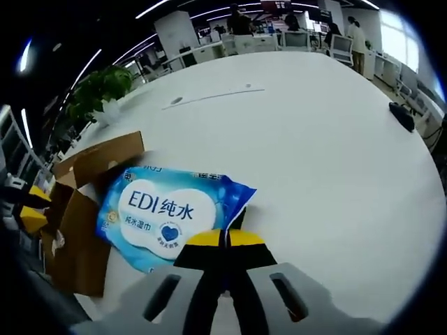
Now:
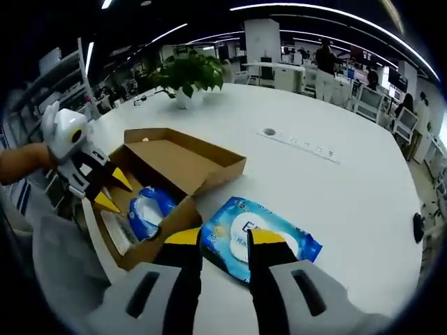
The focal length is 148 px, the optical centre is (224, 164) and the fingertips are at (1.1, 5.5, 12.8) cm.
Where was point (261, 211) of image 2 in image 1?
[149, 173]
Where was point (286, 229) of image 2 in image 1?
[187, 184]
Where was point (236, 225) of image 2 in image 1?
[122, 202]
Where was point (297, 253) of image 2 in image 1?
[215, 212]
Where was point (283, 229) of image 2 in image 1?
[183, 184]
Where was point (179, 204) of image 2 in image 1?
[68, 201]
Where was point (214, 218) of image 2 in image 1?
[105, 203]
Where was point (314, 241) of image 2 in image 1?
[236, 184]
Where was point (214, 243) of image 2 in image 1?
[106, 232]
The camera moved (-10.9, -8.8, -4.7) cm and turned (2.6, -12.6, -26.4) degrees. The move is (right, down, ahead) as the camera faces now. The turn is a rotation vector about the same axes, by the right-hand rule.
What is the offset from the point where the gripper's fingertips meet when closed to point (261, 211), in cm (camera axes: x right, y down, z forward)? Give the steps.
Same point in image 1: (149, 173)
Lens distortion: too large to triangulate
Depth by eye ≈ 21.9 cm
Right of the camera ≈ 5.8 cm
Down from the camera ≈ 7.4 cm
From the fingertips = (right, down, depth) - fingertips = (5.8, 7.4, 21.9) - (1.1, 5.5, 12.8) = (4.7, 1.9, 9.1) cm
Between the fingers? no
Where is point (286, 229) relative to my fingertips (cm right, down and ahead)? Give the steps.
Same point in image 1: (187, 184)
Lens distortion: too large to triangulate
Depth by eye ≈ 19.4 cm
Right of the camera ≈ 9.3 cm
Down from the camera ≈ 9.9 cm
From the fingertips = (right, down, depth) - fingertips = (9.3, 9.9, 19.4) - (1.1, 5.5, 12.8) = (8.2, 4.4, 6.6) cm
Between the fingers? no
